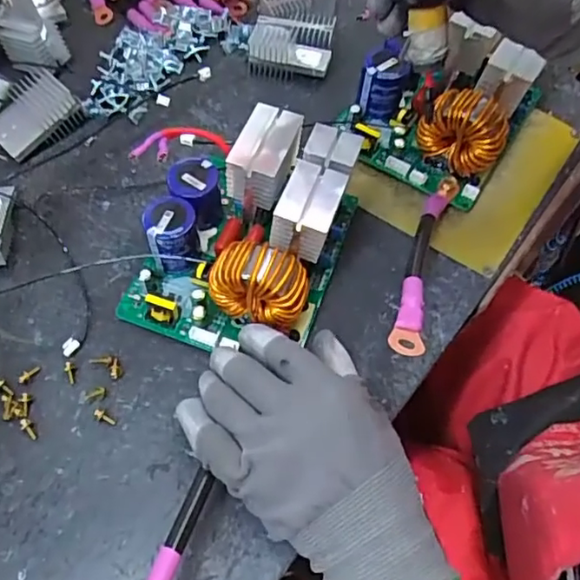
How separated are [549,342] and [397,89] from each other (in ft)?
0.863

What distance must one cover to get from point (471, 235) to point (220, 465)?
0.244 m

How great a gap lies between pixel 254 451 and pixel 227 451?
1.6cm

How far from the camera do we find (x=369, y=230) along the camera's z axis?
1.354 ft

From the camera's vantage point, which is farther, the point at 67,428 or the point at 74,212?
the point at 74,212

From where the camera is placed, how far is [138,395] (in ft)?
1.130

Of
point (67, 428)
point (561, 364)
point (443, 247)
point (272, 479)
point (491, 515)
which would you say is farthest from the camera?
point (561, 364)

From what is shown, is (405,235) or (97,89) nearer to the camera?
(405,235)

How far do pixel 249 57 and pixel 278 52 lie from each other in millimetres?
27

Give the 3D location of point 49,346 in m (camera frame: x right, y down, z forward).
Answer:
(-0.155, 0.036, 0.357)

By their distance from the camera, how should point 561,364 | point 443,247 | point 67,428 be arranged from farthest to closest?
1. point 561,364
2. point 443,247
3. point 67,428

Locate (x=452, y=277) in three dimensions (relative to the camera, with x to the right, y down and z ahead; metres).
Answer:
(0.108, -0.009, 0.400)

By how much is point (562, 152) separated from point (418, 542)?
1.099 ft

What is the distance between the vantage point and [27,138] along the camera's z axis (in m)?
0.430

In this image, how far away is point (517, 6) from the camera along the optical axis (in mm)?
306

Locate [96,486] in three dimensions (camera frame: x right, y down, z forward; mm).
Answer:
(-109, 110, 316)

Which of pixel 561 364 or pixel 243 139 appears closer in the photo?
pixel 243 139

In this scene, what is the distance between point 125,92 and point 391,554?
0.386m

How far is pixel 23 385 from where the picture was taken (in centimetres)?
34.2

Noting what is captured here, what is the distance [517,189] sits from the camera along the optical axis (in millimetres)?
442

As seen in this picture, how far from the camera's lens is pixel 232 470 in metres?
0.285

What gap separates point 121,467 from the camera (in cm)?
32.2

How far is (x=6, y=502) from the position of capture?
309mm
